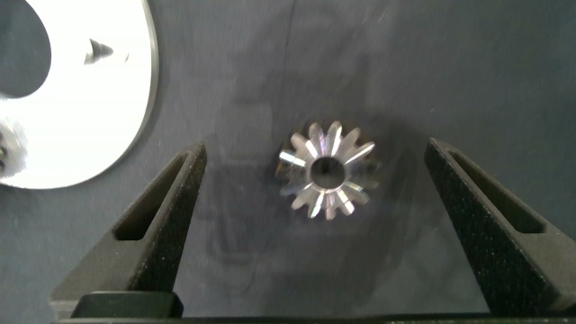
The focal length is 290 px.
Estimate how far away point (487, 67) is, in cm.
12.6
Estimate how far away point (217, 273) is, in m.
0.169
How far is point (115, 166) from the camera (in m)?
0.151
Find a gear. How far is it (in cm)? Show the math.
Position in the image: (327, 175)
Endpoints: (320, 211), (329, 127)
Span in the image = sqrt((329 - 320)^2 + (211 - 127)^2) = 84 px
True span ≈ 3.6 cm
Depth = focal length * true span / span in the image = 290 * 3.6 / 84 = 12.4 cm
